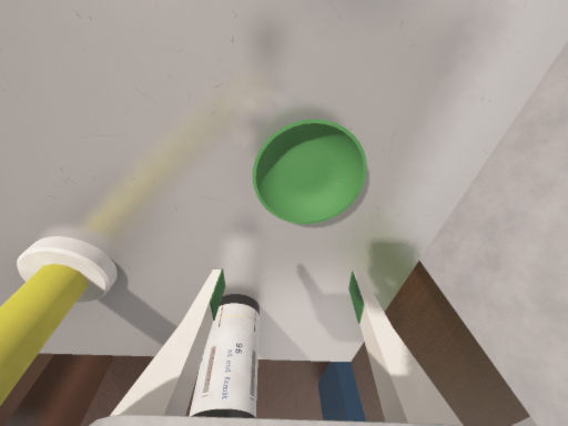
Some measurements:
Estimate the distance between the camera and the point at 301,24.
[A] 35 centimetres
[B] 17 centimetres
[B]
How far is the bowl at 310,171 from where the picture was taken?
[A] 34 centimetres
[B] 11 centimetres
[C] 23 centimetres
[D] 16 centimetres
[C]
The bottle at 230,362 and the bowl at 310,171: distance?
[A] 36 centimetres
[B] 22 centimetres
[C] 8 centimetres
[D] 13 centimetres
[B]
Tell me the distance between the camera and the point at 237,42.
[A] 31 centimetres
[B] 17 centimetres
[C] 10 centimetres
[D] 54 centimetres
[B]
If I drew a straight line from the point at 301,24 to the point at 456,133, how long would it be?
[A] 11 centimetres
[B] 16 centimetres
[B]
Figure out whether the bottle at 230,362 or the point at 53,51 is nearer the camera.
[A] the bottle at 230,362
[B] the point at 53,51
[B]
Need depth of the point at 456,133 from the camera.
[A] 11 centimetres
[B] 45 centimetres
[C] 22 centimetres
[C]
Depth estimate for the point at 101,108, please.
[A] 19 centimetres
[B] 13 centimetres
[A]
